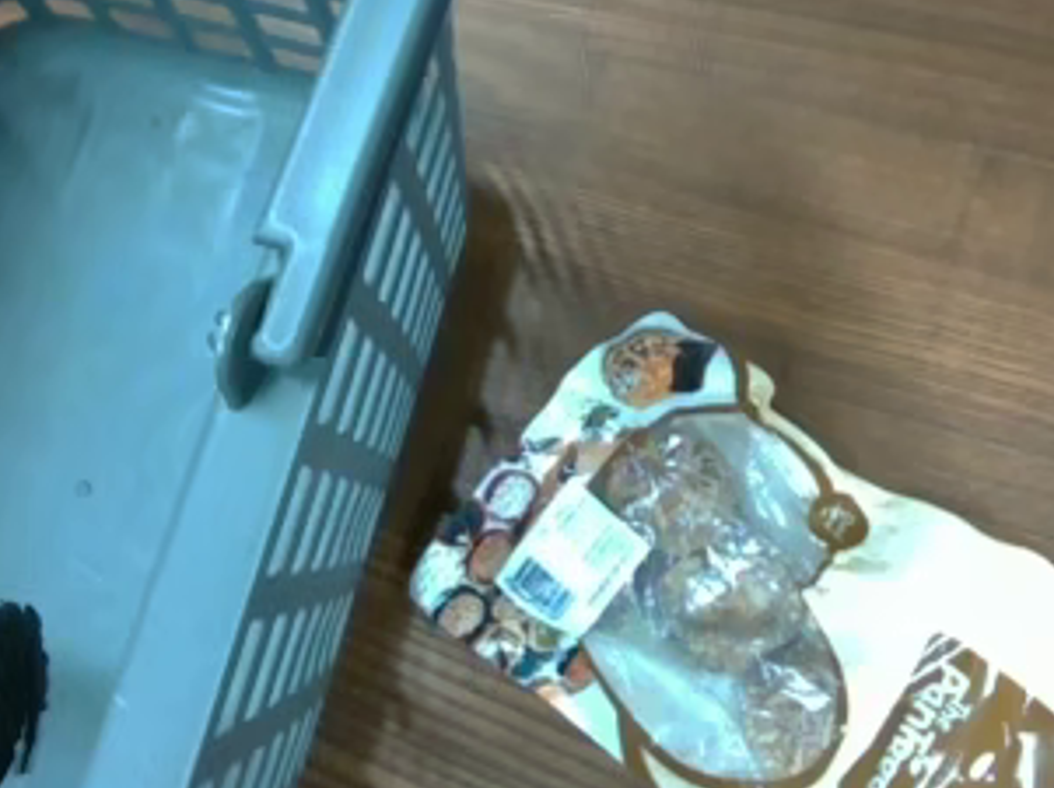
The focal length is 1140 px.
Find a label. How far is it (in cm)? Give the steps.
Position in the image: (572, 562)
Opposite edges: (530, 616), (611, 514)
Span in the image = √((611 − 530)² + (616 − 514)²) = 130 px
Real span ≈ 4.8 cm
Depth = focal length × real span ÷ span in the image = 1140 × 4.8 ÷ 130 = 42.1 cm
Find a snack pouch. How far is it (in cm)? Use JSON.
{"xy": [838, 663], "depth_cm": 40.1}
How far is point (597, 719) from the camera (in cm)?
41.6
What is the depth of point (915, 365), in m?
0.455
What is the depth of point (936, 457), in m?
0.444
